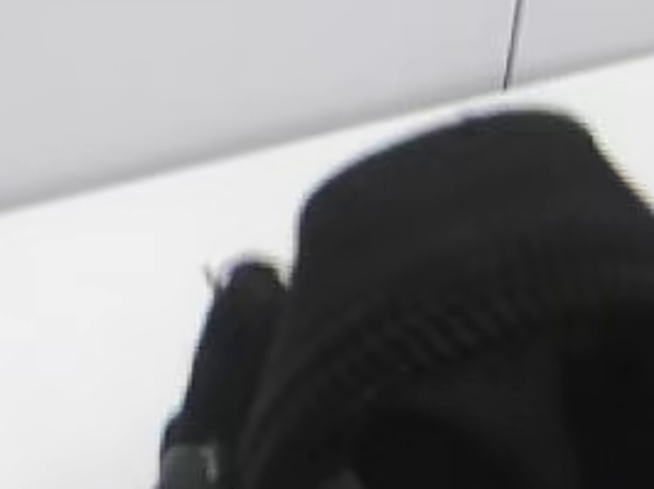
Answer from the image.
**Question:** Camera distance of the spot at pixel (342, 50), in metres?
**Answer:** Approximately 0.574 metres

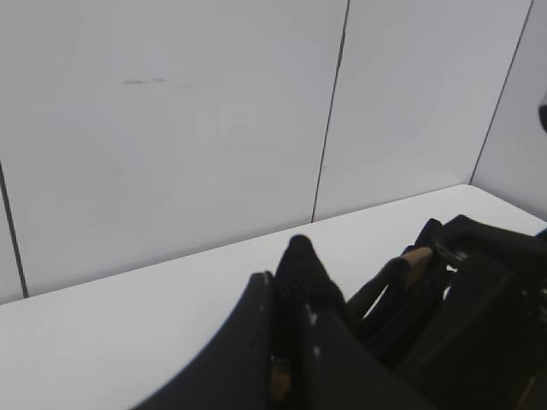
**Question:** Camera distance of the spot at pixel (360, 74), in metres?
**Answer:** Approximately 0.591 metres

